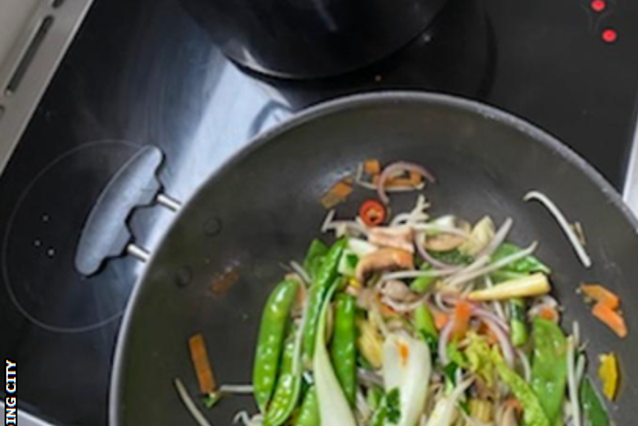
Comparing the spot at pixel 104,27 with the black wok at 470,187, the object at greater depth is the spot at pixel 104,27.
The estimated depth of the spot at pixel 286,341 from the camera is 35.5 inches.
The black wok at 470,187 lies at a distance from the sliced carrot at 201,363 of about 8.0 inches.
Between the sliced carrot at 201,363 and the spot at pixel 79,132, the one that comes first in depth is the sliced carrot at 201,363.
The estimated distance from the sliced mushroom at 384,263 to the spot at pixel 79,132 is 11.0 inches.
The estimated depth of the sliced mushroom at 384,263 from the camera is 35.3 inches.
